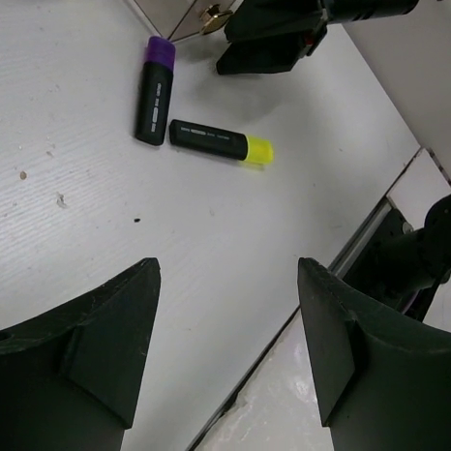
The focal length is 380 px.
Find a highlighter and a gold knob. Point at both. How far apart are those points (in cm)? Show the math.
Highlighter: pixel (211, 140), depth ≈ 33.5 cm
Gold knob: pixel (213, 19), depth ≈ 35.1 cm
Offset across the image ≈ 11.7 cm
Depth offset = 35.1 - 33.5 = 1.6 cm
Distance = √(offset across the image² + depth offset²) = √(11.7² + 1.6²) = 11.8 cm
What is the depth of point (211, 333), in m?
0.284
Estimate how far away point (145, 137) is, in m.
0.300
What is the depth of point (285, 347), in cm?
31.9
